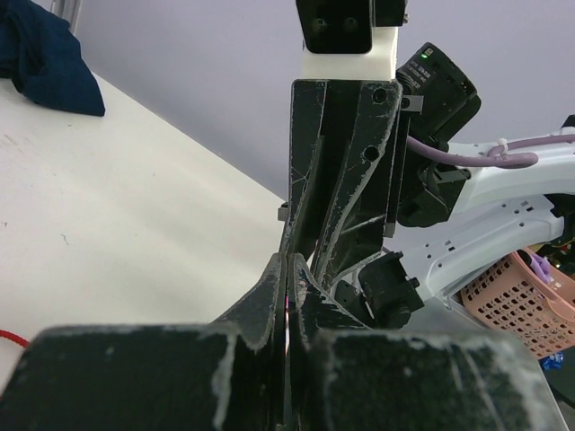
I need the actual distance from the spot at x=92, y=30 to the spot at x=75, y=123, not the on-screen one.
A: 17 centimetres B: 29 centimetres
B
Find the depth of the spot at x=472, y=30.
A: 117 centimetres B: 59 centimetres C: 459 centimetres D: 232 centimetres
B
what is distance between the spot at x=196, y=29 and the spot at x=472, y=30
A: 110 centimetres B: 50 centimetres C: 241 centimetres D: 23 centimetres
B
